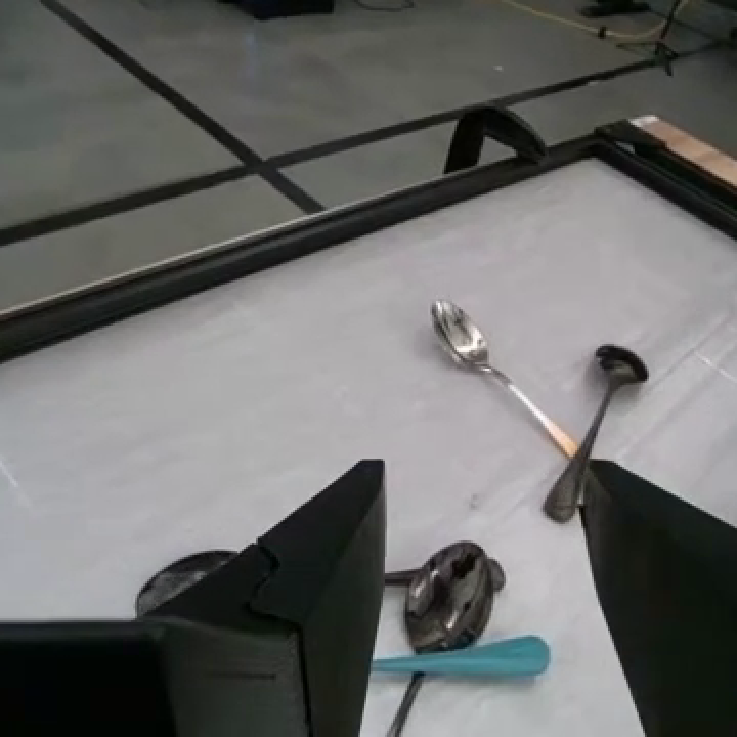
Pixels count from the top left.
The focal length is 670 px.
from the fingertips, is the teal-blue handle under 4 inches away -> no
Relative to where the hand is now, is the dark spoon at (619,361) left or right? -> right
Give the along-axis distance from the fingertip plane to the dark spoon at (619,361). Report lengths in inches. Roughly is fine. -> 13 inches
